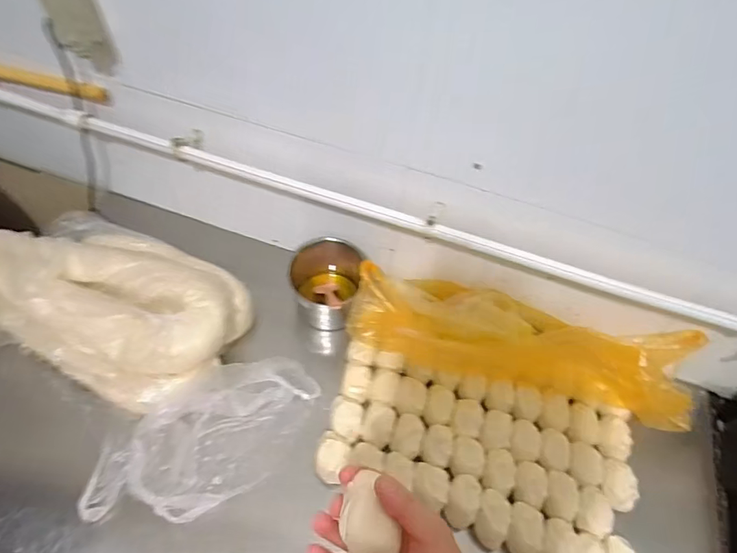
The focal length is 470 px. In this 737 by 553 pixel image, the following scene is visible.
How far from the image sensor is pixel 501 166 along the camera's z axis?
87.3 centimetres

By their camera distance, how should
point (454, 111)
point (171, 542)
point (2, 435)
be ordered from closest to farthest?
point (171, 542)
point (2, 435)
point (454, 111)

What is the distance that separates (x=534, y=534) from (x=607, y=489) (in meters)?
0.134

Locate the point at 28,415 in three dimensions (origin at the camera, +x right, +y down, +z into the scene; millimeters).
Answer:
(-508, 208, 710)

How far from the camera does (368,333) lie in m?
0.726

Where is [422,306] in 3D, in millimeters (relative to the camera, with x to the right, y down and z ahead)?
(91, 51, 780)

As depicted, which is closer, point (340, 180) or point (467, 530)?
point (467, 530)

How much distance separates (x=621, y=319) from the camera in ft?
2.360

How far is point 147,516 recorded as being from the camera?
25.01 inches

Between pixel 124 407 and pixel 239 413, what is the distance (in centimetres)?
16.1

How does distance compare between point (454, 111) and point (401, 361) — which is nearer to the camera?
point (401, 361)

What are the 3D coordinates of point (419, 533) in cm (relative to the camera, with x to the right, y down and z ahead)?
(3.9, 19.7, 35.7)

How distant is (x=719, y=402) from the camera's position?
0.828 m

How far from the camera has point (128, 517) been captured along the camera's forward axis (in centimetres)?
63.3

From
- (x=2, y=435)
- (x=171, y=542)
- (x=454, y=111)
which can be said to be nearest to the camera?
(x=171, y=542)

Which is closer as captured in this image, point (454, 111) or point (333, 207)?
point (333, 207)

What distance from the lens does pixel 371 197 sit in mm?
855

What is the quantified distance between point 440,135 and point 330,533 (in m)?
0.729

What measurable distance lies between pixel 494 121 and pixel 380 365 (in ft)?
1.612

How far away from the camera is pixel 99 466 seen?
64.2 cm

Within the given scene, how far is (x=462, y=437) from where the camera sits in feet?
2.254

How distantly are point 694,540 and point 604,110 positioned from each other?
660 mm

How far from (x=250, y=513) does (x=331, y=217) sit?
0.519 metres
